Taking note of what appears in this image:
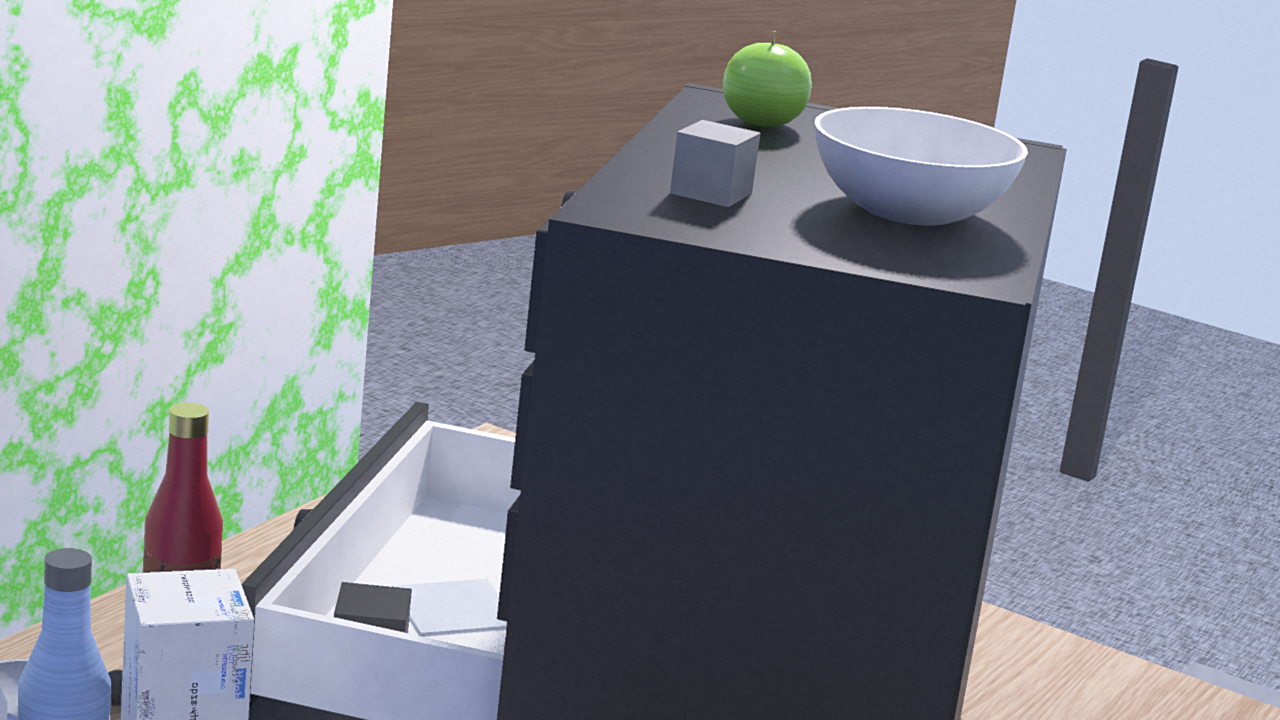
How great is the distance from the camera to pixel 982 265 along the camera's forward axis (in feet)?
4.584

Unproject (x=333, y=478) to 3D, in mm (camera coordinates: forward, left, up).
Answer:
(2456, 336, -130)

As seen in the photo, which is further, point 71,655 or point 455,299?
point 455,299

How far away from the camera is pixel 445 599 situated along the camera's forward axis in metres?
1.722

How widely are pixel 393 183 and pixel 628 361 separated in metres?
4.263

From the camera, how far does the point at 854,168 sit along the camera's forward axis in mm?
1433

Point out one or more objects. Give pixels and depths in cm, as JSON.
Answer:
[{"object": "bottle", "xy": [65, 648], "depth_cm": 146.5}, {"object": "tile", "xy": [454, 607], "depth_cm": 171.2}]

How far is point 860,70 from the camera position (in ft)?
21.354

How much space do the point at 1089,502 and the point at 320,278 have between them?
267.9 centimetres

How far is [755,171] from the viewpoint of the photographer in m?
1.542

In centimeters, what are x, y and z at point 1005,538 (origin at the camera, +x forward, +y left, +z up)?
(444.2, -72.4, -35.4)

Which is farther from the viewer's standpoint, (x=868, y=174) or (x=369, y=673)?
(x=369, y=673)

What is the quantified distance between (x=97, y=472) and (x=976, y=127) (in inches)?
38.97

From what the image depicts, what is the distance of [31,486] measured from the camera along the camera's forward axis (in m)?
2.051

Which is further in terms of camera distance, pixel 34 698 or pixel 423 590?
pixel 423 590

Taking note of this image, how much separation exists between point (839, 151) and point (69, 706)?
618 mm

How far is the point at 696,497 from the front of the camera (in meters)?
1.420

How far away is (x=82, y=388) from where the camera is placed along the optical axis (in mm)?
2072
